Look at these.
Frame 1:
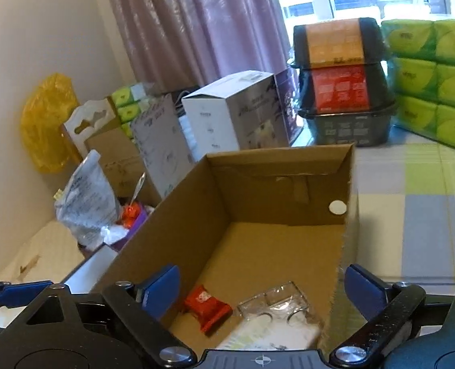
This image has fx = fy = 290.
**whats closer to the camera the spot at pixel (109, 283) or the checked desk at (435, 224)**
The spot at pixel (109, 283)

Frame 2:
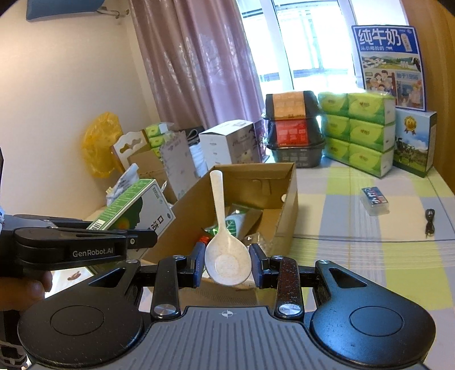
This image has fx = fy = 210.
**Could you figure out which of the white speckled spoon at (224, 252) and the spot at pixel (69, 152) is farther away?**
The spot at pixel (69, 152)

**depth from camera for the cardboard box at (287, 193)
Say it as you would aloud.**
Thirty-six centimetres

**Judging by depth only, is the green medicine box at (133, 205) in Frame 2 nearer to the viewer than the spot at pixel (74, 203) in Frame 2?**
Yes

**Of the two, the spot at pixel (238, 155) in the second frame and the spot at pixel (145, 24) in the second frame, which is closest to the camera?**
The spot at pixel (238, 155) in the second frame

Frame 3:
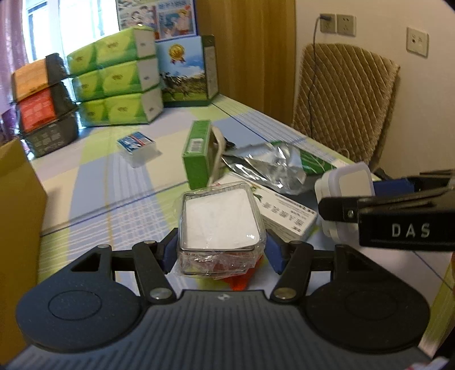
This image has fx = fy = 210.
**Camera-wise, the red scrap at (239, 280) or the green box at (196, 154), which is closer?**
The red scrap

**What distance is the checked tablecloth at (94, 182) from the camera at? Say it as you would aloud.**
Thirty-two centimetres

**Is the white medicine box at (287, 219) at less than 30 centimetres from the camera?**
Yes

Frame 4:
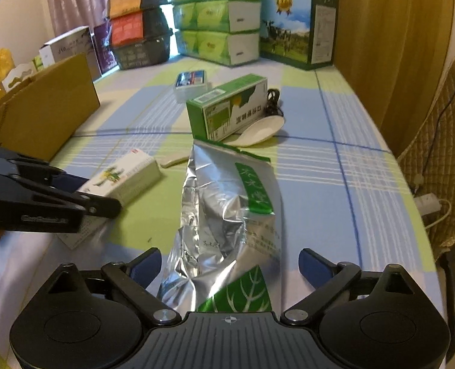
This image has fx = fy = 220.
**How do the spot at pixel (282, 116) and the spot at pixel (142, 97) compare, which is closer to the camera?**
The spot at pixel (282, 116)

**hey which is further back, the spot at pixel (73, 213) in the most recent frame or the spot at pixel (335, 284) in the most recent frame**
The spot at pixel (73, 213) in the most recent frame

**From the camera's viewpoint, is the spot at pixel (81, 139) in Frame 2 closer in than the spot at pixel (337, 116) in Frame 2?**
No

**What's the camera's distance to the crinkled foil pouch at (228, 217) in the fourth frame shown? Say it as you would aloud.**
Thirteen centimetres

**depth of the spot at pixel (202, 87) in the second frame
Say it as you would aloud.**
One hundred fifty-five centimetres

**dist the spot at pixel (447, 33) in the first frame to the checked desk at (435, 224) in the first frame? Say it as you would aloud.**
Thirty-three centimetres

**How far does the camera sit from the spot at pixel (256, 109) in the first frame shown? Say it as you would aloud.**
Fifty-two centimetres

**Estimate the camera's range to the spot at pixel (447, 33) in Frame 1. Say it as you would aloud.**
Thirty-six centimetres

